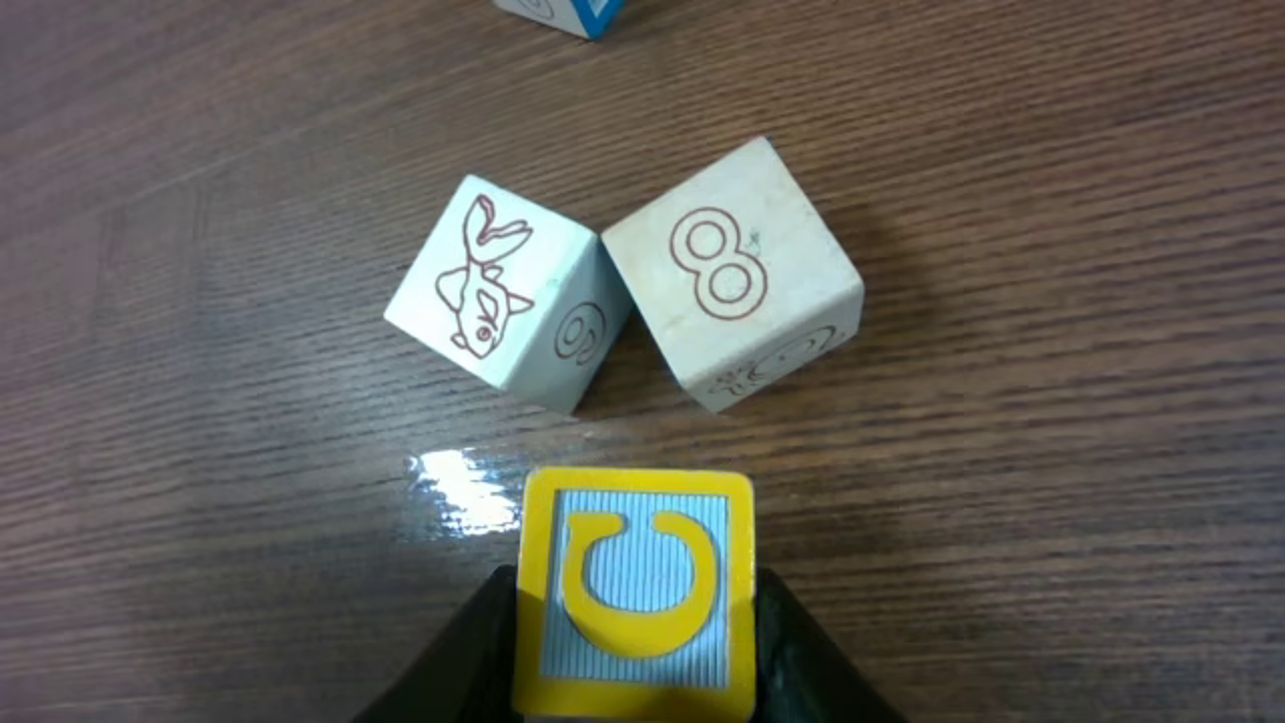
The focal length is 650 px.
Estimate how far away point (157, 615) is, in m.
0.151
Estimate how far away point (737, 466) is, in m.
0.120
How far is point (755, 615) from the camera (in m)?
0.082
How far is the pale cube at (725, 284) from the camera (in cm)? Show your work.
Real span ≈ 3.0 cm
Endpoints: (650, 330), (824, 225)
Span in the image = √((824 - 650)² + (330 - 225)²) = 203 px
Distance from the camera = focal length × real span / span in the image = 650 × 3.0 / 203 = 9.6 cm
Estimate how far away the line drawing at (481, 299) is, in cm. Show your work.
Real span ≈ 2.3 cm
Endpoints: (459, 347), (518, 221)
Span in the image = √((518 - 459)² + (347 - 221)²) = 139 px
Distance from the camera = focal length × real span / span in the image = 650 × 2.3 / 139 = 10.8 cm
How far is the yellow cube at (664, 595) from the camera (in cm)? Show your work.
Real span ≈ 3.0 cm
Endpoints: (519, 591), (752, 598)
Span in the image = √((752 - 519)² + (598 - 591)²) = 233 px
Distance from the camera = focal length × real span / span in the image = 650 × 3.0 / 233 = 8.4 cm
